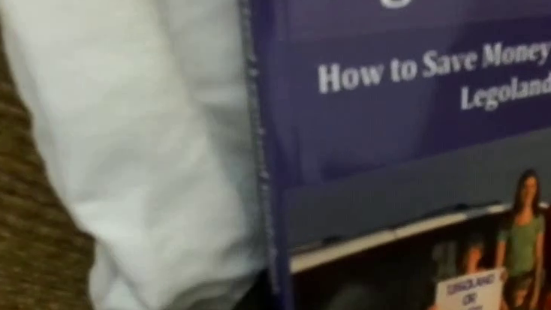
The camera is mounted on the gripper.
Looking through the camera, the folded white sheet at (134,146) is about 108 millimetres away.
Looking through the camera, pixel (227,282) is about 120 millimetres away.
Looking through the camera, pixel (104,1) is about 101 millimetres away.
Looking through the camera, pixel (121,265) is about 112 millimetres away.
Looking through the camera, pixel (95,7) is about 100 millimetres away.
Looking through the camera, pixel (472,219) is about 119 millimetres away.
